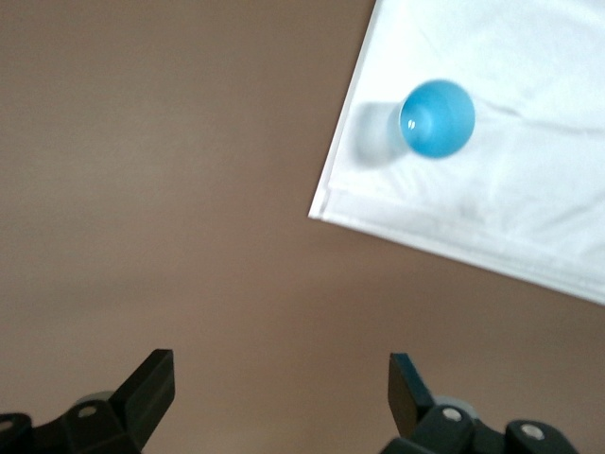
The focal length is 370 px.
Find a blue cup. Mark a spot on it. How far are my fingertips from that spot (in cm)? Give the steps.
Where the fingertips would meet: pixel (282, 369), depth ~ 16.4 cm
Blue cup: pixel (438, 111), depth ~ 39.9 cm
Forward = object depth - fingertip depth = 39.9 - 16.4 = 23.5 cm
Right of the fingertips ~ 15.6 cm
Down from the fingertips ~ -19.4 cm
Total distance = sqrt(forward**2 + right**2 + down**2) = sqrt(23.5**2 + 15.6**2 + (-19.4)**2) = 34.2 cm
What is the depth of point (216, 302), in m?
0.47
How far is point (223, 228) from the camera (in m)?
0.45
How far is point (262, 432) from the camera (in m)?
0.51
